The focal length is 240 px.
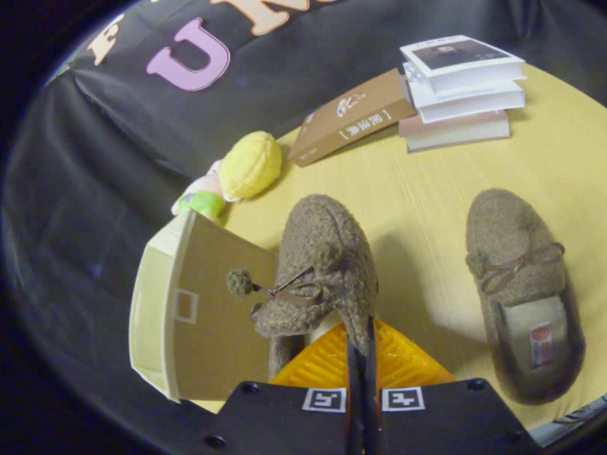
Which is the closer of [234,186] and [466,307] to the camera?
[466,307]

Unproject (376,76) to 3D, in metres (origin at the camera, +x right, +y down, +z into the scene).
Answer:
(0.196, -0.568, 0.624)

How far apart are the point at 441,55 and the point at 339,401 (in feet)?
1.743

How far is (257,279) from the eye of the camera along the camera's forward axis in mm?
356

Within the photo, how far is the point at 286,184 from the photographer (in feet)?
1.729

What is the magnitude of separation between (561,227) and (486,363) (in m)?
0.197

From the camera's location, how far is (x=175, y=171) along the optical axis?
102.7 centimetres

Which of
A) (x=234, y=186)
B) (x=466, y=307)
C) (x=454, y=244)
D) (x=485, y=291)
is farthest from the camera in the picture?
(x=234, y=186)

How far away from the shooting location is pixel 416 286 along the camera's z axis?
0.831 ft

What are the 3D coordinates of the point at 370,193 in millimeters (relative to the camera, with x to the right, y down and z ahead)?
(103, -61, 365)

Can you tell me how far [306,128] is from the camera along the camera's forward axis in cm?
53.2

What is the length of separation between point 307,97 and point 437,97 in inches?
22.59

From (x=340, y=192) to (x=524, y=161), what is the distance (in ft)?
0.986

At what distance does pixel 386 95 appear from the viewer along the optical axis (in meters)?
0.354

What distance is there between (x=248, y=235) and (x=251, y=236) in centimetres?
1.3

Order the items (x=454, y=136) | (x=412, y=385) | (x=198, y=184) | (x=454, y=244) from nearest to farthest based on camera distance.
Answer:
1. (x=412, y=385)
2. (x=454, y=244)
3. (x=454, y=136)
4. (x=198, y=184)

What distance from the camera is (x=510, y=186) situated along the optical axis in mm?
221

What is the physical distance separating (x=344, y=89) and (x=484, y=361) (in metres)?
0.873

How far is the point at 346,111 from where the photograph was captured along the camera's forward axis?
0.433m

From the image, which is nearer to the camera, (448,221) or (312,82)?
(448,221)

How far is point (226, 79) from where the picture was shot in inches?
26.32

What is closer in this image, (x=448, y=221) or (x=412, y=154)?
(x=448, y=221)

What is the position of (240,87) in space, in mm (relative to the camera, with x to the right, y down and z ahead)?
(-255, -546, 701)
